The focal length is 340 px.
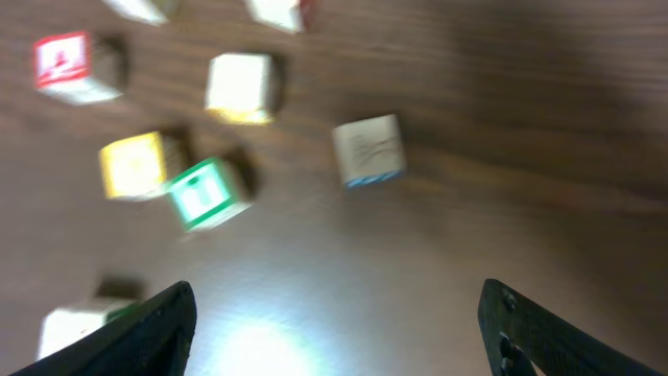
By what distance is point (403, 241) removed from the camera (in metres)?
0.20

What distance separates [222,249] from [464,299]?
14.9cm

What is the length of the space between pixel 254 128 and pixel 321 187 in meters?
0.06

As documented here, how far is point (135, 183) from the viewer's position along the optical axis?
185 millimetres

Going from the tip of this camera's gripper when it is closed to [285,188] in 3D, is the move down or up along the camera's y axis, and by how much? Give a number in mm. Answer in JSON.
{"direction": "up", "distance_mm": 34}

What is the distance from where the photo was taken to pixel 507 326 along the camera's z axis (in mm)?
82

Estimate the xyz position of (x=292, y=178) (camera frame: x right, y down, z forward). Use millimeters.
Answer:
(-24, -5, 211)

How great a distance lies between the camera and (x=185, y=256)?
0.691 ft

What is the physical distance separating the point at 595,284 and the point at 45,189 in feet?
1.14

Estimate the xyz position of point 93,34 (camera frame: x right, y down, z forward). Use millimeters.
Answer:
(-162, -103, 229)

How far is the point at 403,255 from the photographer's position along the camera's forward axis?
0.664 ft

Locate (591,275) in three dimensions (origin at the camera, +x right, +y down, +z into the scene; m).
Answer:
(0.150, 0.051, 0.194)

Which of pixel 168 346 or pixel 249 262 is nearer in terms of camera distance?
pixel 168 346

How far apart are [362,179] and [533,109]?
4.63 inches

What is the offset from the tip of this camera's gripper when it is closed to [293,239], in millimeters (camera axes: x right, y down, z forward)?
(-22, -2, 113)

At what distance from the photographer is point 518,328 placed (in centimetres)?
7.8

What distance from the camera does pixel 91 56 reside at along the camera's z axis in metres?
0.20

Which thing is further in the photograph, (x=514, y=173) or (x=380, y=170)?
(x=514, y=173)

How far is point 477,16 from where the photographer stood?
0.700 ft

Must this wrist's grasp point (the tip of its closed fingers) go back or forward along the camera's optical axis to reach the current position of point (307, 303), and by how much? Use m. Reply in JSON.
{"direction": "forward", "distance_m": 0.108}

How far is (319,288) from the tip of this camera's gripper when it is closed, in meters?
0.11

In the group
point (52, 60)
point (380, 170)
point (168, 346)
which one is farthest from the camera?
point (52, 60)

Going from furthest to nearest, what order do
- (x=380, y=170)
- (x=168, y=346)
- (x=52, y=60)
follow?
(x=52, y=60)
(x=380, y=170)
(x=168, y=346)

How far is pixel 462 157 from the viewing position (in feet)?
0.67

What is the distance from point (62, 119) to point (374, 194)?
0.700 ft

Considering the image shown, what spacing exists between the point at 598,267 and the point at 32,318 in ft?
1.14

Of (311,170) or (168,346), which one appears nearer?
(168,346)
